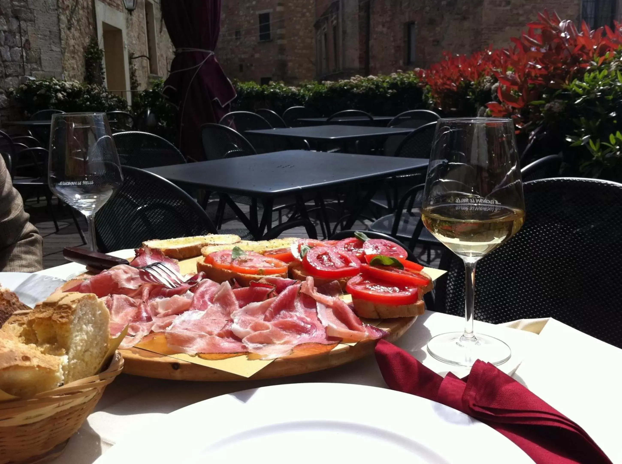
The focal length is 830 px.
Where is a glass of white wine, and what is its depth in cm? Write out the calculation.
Pixel: (473, 214)
Edges: (468, 365), (475, 119)
Span in the image = √((475 - 468)² + (365 - 119)²) = 246 px
Physical span ≈ 22.6 cm
Distance = focal length × physical span / span in the image = 830 × 22.6 / 246 = 76.3 cm
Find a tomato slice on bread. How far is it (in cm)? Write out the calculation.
Pixel: (382, 291)
Edges: (346, 285), (418, 297)
Span in the image = √((418 - 346)² + (297 - 285)²) = 73 px
Physical span ≈ 7.2 cm
Distance = focal length × physical span / span in the image = 830 × 7.2 / 73 = 81.9 cm
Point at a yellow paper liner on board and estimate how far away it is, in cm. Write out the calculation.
Pixel: (241, 361)
Edges: (137, 346), (445, 271)
Span in the image = √((445 - 137)² + (346 - 271)²) = 317 px
Physical span ≈ 27.7 cm
Distance = focal length × physical span / span in the image = 830 × 27.7 / 317 = 72.5 cm
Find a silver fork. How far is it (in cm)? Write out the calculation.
Pixel: (164, 274)
Edges: (143, 266), (183, 283)
Span in the image = √((183 - 143)² + (283 - 266)²) = 43 px
Physical span ≈ 4.6 cm
Distance = focal length × physical span / span in the image = 830 × 4.6 / 43 = 88.8 cm
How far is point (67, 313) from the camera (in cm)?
63.2
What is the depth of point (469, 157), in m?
0.752
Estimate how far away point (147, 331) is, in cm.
76.9
